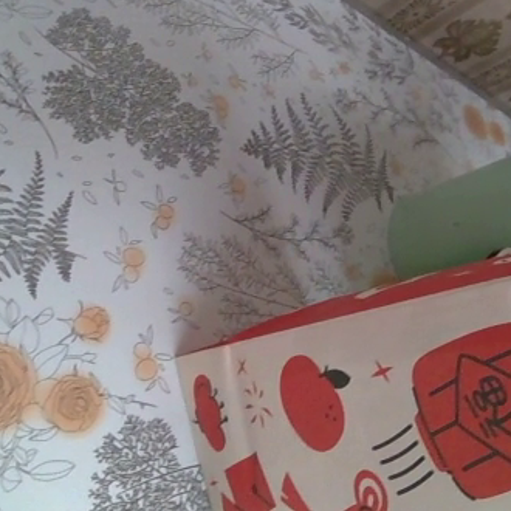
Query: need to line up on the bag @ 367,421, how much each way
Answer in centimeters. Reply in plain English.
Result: Relative to where the gripper currently aims, the bag @ 367,421 lies 4.6 cm to the right and 10.3 cm down.
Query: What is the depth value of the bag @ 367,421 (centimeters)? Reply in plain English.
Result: Along the camera's viewing axis, the bag @ 367,421 is 22.0 cm out.
